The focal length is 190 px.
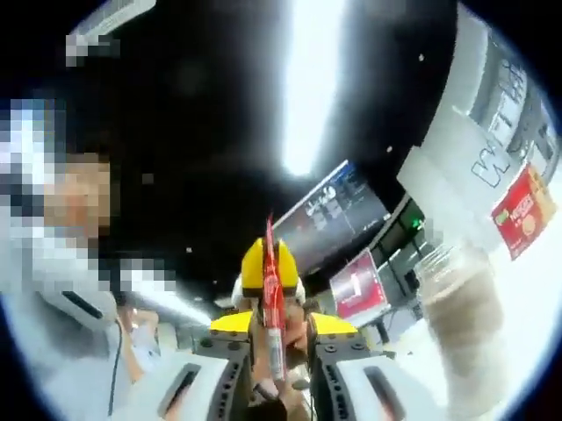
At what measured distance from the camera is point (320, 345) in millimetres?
65
